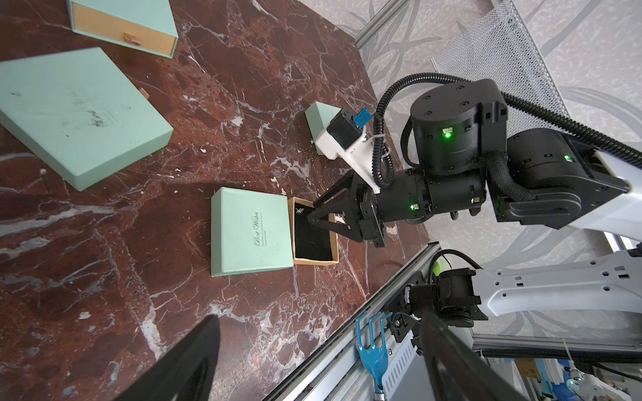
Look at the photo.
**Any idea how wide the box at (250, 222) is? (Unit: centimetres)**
9.4cm

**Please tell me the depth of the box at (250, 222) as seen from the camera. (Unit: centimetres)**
27.1cm

